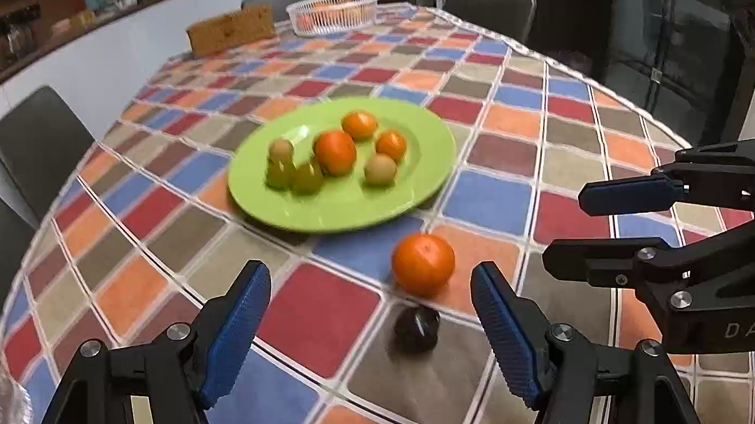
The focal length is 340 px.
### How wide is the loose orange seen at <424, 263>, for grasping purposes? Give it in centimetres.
4cm

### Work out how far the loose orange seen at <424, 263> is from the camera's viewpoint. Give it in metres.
0.19m

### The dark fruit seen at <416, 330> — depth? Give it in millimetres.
168mm

